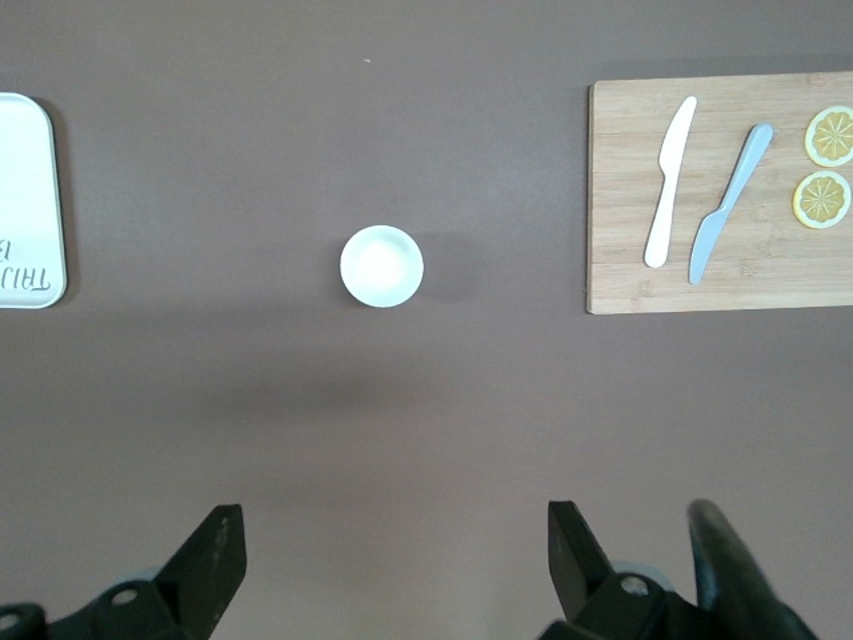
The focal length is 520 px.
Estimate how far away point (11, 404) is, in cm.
58.1
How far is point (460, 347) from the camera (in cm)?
57.3
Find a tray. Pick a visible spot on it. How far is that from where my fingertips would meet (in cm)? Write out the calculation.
Where the fingertips would meet: pixel (395, 510), depth: about 16.4 cm
Tray: pixel (20, 172), depth: about 53.8 cm
Ahead = object depth - fingertip depth = 53.8 - 16.4 = 37.4 cm
Right of the fingertips: about -41.9 cm
Down from the fingertips: about -21.7 cm
Straight-line distance = sqrt(ahead^2 + right^2 + down^2) = sqrt(37.4^2 + (-41.9)^2 + (-21.7)^2) = 60.2 cm
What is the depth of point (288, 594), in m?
0.620
